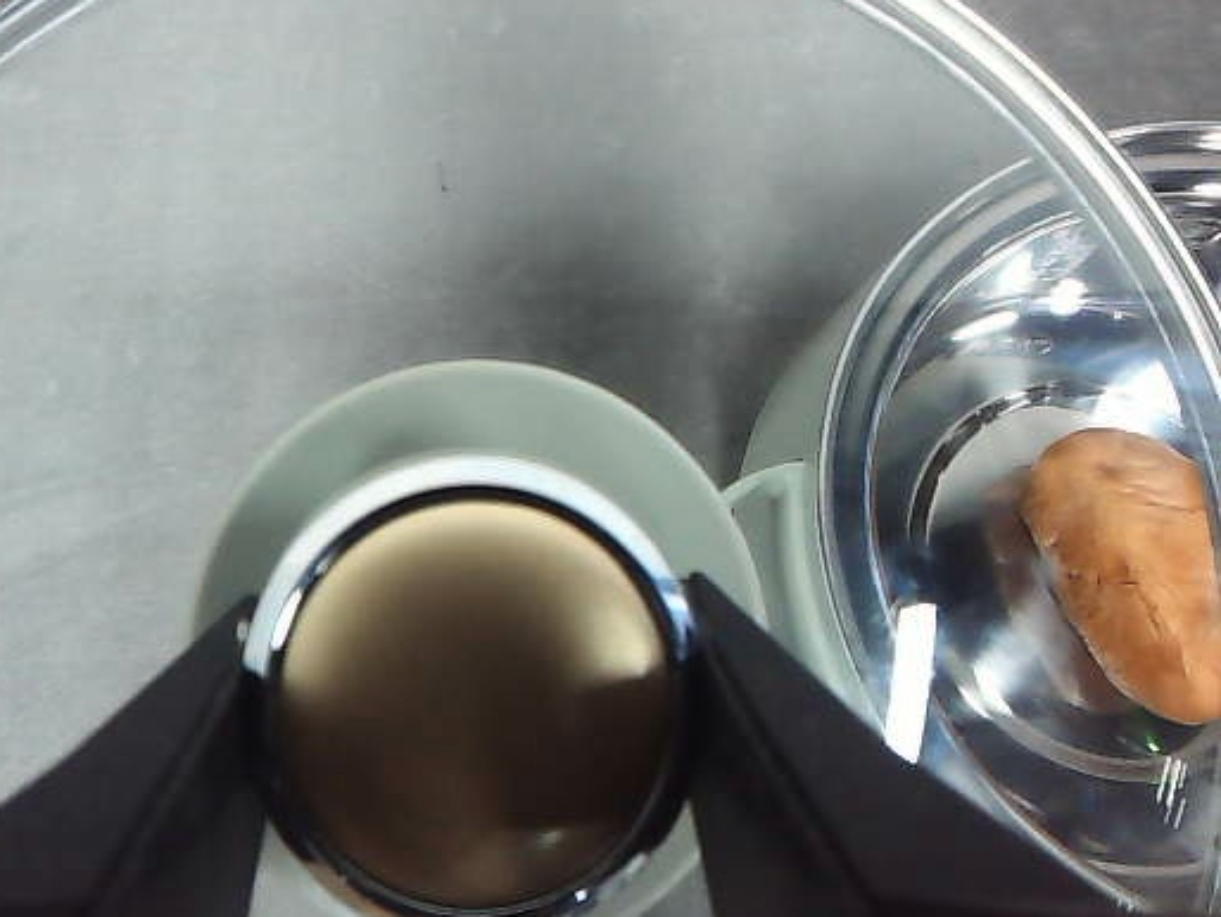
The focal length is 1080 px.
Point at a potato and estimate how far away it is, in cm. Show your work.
Position in the image: (1112, 509)
Edges: (1101, 430), (1143, 705)
Apparent size = √((1143 - 1101)² + (705 - 430)²) = 278 px
Actual size ≈ 8.5 cm
Depth = focal length × actual size / apparent size = 1080 × 8.5 / 278 = 33.0 cm
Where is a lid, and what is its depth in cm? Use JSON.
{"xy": [352, 117], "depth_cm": 50.8}
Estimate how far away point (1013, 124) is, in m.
0.169
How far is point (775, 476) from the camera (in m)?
0.313
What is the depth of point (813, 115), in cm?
49.2
